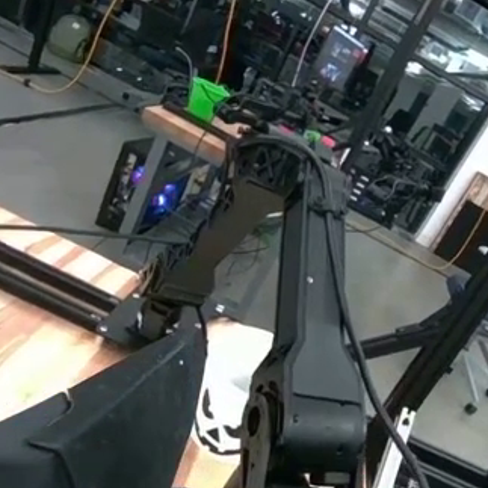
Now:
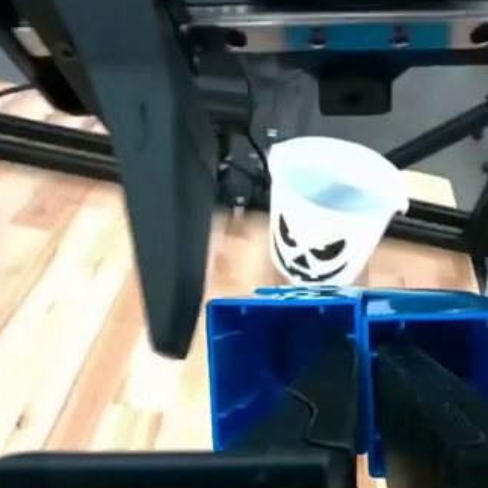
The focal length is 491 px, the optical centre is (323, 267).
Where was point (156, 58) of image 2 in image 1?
moved
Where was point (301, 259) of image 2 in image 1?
[214, 431]
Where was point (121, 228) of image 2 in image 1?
[61, 365]
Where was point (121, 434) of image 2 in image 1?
out of view
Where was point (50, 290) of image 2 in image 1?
out of view
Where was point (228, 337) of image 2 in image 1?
moved
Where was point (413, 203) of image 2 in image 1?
hidden
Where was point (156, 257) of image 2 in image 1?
moved
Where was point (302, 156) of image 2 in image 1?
[239, 341]
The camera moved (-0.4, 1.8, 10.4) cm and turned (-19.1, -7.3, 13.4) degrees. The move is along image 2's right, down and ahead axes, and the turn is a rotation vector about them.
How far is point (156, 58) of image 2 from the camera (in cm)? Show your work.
In image 1: it moved, so can't triangulate
Estimated depth ~ 9.8 cm
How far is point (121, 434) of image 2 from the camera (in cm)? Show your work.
In image 1: out of view, so can't triangulate
Estimated depth ~ 38.1 cm
